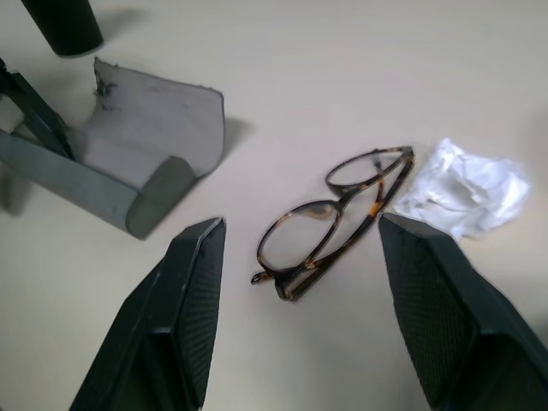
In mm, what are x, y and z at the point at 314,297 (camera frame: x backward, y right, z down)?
(-173, 22, 47)

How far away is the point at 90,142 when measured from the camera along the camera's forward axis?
0.860 feet

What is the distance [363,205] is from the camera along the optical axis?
0.694ft

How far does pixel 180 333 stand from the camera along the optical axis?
6.1 cm

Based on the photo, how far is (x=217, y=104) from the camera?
244 mm

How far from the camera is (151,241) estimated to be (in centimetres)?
21.1

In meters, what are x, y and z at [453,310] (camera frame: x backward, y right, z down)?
(-0.063, 0.034, 0.020)

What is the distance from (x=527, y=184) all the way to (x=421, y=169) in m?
0.058

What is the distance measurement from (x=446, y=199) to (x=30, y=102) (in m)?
0.288

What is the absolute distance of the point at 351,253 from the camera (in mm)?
190

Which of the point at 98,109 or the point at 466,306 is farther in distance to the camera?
the point at 98,109

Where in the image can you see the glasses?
[335, 218]

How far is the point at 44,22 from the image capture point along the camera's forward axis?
374 millimetres

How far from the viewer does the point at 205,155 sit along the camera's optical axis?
0.251 m

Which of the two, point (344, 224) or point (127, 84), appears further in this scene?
point (127, 84)

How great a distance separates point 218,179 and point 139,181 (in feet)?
0.172

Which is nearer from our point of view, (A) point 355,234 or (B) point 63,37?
(A) point 355,234

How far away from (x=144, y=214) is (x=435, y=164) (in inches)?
7.05
